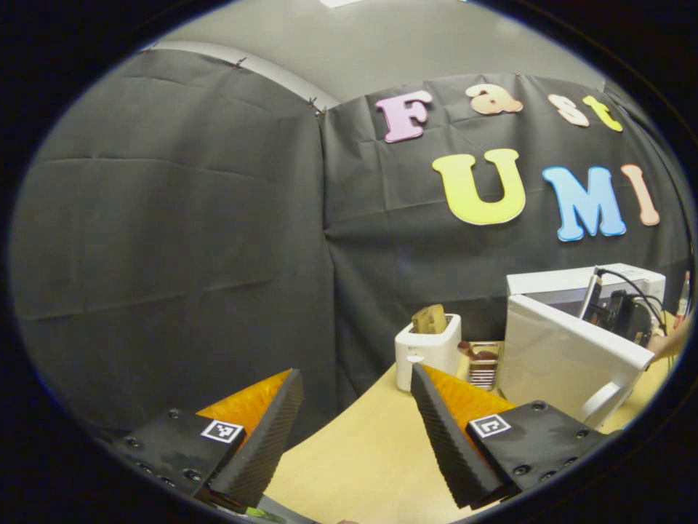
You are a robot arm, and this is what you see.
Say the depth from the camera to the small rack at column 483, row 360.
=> It's about 0.421 m away.
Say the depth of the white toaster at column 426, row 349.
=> It's about 0.445 m away.
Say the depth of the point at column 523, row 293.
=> It's about 0.375 m away.
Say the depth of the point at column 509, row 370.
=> It's about 0.370 m away.
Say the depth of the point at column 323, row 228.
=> It's about 0.987 m away.
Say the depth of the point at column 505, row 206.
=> It's about 0.674 m away.
